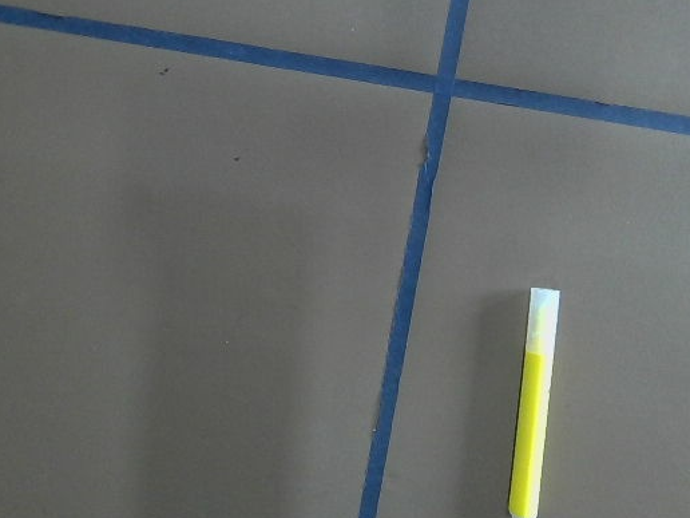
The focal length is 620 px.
Is it more than 0.6 m from the camera to the point at x=189, y=166?
=> No
What's the z-distance of the point at x=95, y=276 from the camera in m?
=> 0.365 m
What is the true 3D distance from the point at x=114, y=11 to the point at x=189, y=166 in m?
=> 0.099 m
